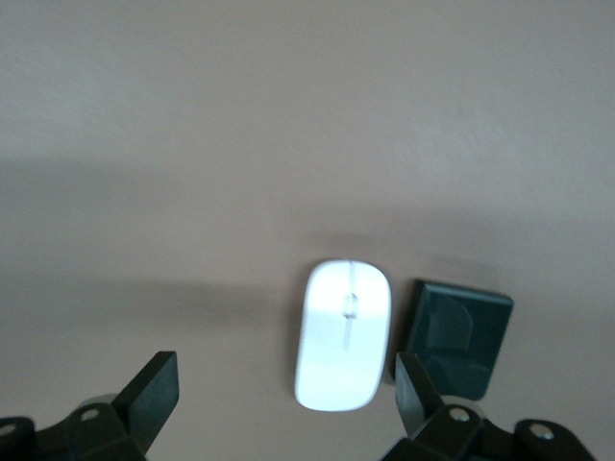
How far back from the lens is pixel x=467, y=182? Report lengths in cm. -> 25.7 centimetres
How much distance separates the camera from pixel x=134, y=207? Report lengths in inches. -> 9.1 inches
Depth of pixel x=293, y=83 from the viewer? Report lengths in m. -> 0.230 metres
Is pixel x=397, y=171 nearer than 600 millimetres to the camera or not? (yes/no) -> yes
